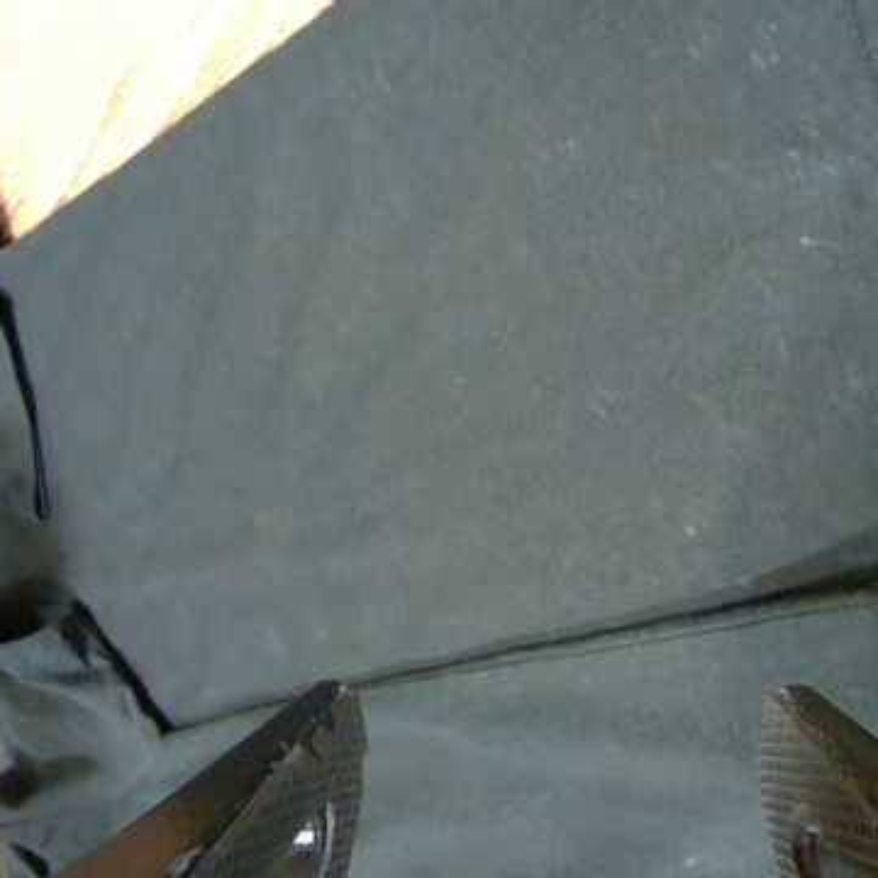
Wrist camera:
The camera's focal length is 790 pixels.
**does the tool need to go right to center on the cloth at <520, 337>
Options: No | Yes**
No

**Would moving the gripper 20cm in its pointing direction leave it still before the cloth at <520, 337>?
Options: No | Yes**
No

